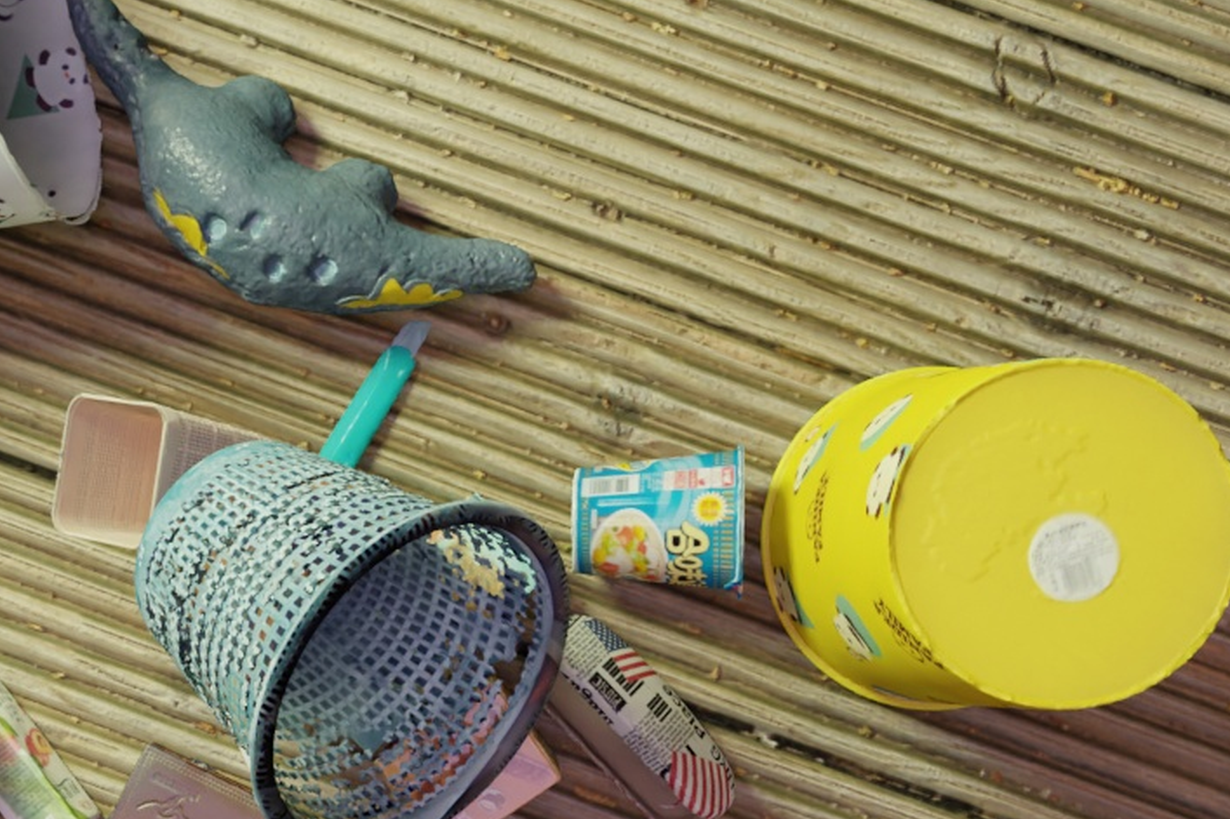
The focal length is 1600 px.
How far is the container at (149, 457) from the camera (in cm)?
102.8
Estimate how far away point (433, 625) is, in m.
1.04
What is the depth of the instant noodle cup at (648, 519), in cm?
103.6
